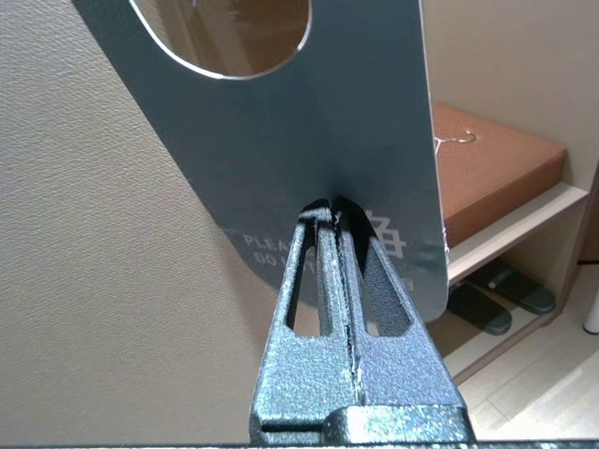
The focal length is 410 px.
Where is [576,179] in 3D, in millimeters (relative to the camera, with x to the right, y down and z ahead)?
(588, -96, 866)

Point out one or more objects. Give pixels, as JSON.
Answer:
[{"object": "flat blue-grey sign", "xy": [325, 118]}]

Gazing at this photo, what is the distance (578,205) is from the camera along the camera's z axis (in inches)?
34.61

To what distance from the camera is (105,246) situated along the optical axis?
0.624ft

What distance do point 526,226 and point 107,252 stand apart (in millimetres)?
842

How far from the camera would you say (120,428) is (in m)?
0.250

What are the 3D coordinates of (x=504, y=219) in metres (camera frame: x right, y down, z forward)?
(0.428, -0.010, 0.852)

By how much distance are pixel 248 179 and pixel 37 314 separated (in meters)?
0.139

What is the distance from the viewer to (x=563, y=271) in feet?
3.296

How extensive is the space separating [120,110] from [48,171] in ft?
0.128

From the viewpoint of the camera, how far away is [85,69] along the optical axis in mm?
150

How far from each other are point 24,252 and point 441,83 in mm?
1076

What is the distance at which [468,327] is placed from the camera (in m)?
1.077

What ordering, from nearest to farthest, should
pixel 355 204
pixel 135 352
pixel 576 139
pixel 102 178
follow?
pixel 355 204, pixel 102 178, pixel 135 352, pixel 576 139

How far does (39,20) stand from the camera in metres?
0.136

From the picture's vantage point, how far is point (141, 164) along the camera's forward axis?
179 millimetres

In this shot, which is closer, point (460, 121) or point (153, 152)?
point (153, 152)
